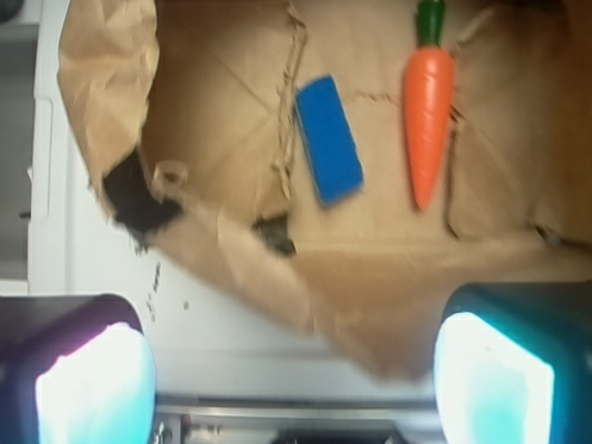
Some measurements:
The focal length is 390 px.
Q1. Does the sponge near column 329, row 139 measure wider than 6.1 centimetres?
(A) Yes
(B) No
A1. (B)

Q2. Pick right or left: where is the sponge near column 329, row 139 relative to the carrot near column 428, row 124 in the photo?
(A) right
(B) left
A2. (B)

Q3. In the image, should the bag near column 585, row 35 move up or down to reach the sponge near column 329, row 139?
(A) down
(B) up
A3. (A)

Q4. Please state how far the bag near column 585, row 35 has to travel left/right, up/down and forward/back, in directions relative to the camera, to get to the carrot near column 428, row 124.
(A) 6.7 centimetres to the right, 4.1 centimetres down, 4.6 centimetres forward
(B) 6.7 centimetres to the left, 4.1 centimetres up, 4.6 centimetres forward
(C) 6.7 centimetres to the left, 4.1 centimetres down, 4.6 centimetres forward
(D) 6.7 centimetres to the right, 4.1 centimetres up, 4.6 centimetres forward
A4. (C)

